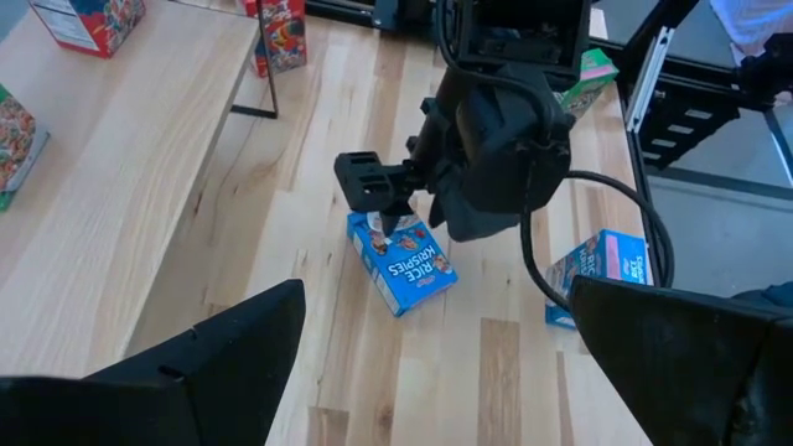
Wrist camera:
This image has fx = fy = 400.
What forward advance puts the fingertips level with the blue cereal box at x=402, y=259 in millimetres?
301
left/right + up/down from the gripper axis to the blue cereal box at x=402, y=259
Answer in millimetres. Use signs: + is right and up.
(-10, -126)
